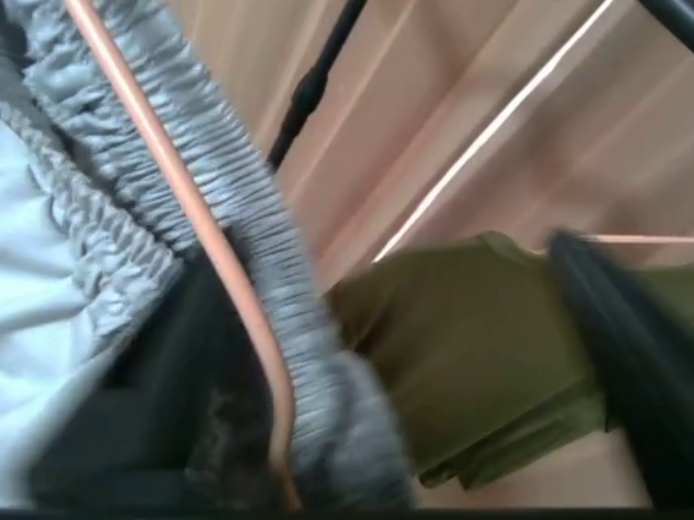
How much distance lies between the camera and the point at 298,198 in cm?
101.8

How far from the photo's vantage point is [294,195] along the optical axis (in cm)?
102.4

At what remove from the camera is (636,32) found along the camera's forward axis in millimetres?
492

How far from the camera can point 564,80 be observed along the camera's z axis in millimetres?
563

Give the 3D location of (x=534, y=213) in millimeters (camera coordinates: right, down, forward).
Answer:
(265, -66, 661)

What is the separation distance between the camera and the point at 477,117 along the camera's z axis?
0.661 m

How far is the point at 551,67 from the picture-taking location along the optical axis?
0.566 metres

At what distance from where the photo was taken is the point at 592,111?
0.555m

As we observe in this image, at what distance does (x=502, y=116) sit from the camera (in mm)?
636

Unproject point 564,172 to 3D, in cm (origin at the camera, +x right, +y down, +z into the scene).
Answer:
(28.5, -11.4, 60.9)

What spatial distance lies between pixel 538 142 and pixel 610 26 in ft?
0.500

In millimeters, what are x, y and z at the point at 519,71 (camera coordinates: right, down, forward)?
(221, -241, 596)

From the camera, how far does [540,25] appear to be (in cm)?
55.8
